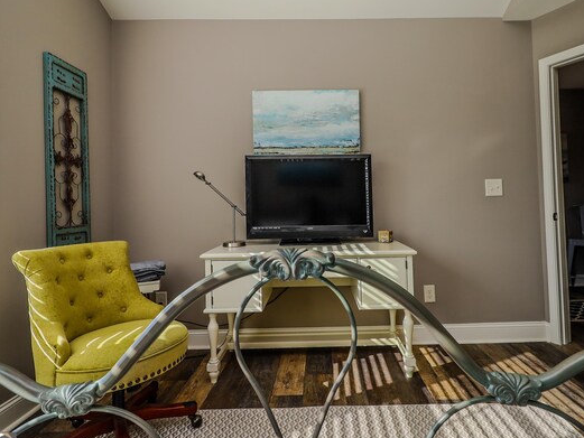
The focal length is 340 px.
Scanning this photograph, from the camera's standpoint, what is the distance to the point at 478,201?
8.05 ft

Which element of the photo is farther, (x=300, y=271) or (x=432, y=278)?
(x=432, y=278)

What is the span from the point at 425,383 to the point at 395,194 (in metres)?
1.24

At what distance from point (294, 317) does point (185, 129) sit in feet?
5.21

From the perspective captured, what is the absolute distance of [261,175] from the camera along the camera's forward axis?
91.8 inches

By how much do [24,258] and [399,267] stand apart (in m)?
1.82

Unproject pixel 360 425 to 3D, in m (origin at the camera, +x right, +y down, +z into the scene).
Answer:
(0.31, 0.94, 1.55)

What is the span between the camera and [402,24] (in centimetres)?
247

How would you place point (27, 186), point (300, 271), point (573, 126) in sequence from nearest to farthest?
point (300, 271)
point (27, 186)
point (573, 126)

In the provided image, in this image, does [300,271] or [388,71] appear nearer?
[300,271]

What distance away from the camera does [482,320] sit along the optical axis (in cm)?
245

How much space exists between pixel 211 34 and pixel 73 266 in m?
1.85

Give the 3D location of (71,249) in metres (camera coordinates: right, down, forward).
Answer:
(-1.05, 0.14, 1.66)

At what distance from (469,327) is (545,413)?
88 centimetres

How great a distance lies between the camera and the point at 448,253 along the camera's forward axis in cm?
246

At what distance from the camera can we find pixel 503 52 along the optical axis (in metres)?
2.45

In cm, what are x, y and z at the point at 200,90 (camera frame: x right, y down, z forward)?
(-67, -94, 251)

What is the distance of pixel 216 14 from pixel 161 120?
0.86m

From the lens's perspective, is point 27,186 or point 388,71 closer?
point 27,186

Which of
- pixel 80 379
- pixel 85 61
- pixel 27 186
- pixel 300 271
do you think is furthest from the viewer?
pixel 85 61

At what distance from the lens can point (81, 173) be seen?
223cm

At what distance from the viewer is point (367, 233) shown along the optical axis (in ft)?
7.51

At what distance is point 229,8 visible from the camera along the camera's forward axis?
242 centimetres
